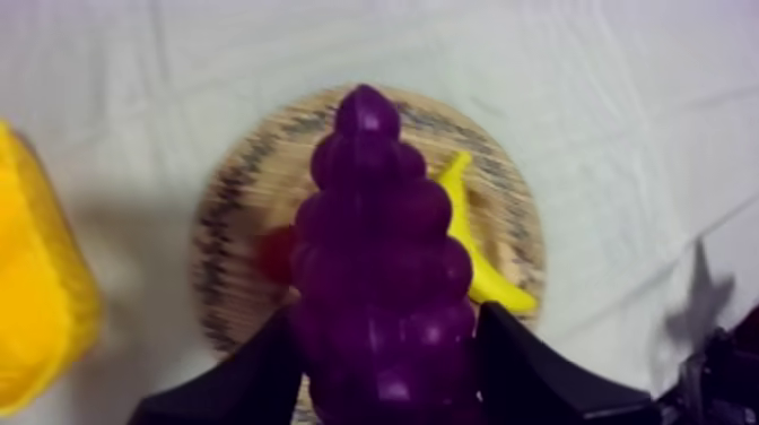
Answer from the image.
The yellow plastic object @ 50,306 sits 324 mm from the camera.
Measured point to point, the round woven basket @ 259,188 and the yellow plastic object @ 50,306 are 243 mm apart.
